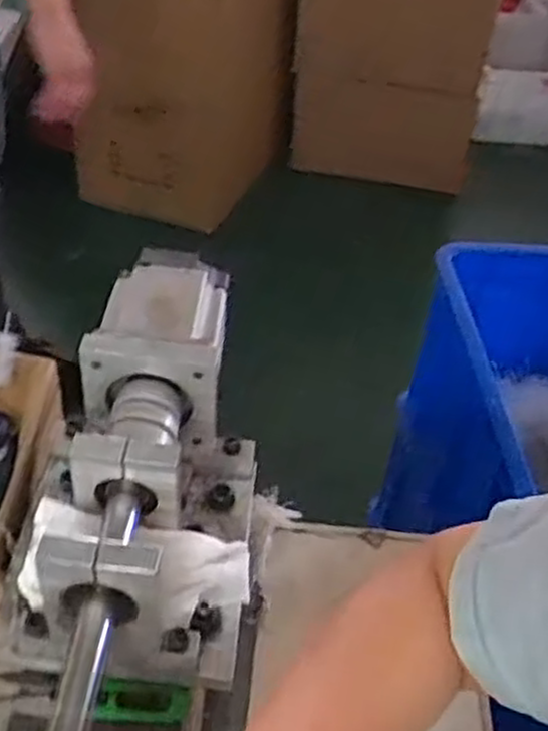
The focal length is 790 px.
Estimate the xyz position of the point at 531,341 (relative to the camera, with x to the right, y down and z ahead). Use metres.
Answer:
(0.302, -0.028, 0.937)

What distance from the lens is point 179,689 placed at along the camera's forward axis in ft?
1.53

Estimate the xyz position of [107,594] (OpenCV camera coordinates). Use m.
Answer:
(-0.085, 0.117, 0.400)

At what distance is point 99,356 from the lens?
48.1cm

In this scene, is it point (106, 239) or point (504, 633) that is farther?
point (106, 239)

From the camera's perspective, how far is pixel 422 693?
0.38 m

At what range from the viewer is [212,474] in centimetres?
55.3

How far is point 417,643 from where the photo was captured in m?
0.39

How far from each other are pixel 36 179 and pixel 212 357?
1297 millimetres

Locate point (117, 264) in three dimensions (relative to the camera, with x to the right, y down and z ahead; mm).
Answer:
(-384, -248, 1919)

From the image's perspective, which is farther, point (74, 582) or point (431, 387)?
point (431, 387)

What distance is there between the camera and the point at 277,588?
575 mm

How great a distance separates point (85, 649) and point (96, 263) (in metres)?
1.54

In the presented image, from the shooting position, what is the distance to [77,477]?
0.44 meters

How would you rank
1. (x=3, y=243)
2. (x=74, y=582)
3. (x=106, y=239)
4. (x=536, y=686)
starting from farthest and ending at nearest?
1. (x=106, y=239)
2. (x=3, y=243)
3. (x=74, y=582)
4. (x=536, y=686)

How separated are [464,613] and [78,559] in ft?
0.60

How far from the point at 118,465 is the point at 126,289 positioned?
0.15m

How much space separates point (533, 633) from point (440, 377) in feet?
2.12

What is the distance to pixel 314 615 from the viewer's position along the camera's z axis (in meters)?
0.57

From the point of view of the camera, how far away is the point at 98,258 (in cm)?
183.9

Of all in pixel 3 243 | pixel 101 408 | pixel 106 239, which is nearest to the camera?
pixel 101 408

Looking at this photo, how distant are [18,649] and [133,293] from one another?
23.2 cm

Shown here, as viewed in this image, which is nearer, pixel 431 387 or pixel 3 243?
pixel 431 387
